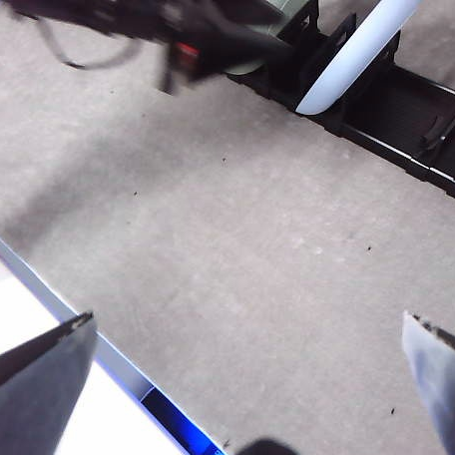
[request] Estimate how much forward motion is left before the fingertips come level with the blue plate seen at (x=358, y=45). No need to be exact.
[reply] Something like 30 centimeters.
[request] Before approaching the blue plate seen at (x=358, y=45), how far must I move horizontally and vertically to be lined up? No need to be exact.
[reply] Go 8 centimeters to the right and 9 centimeters up.
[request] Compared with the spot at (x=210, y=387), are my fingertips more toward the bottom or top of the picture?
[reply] The fingertips are closer to the top edge than the spot at (x=210, y=387).
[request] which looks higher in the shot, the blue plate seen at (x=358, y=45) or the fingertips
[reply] The blue plate seen at (x=358, y=45) is higher in the shot.
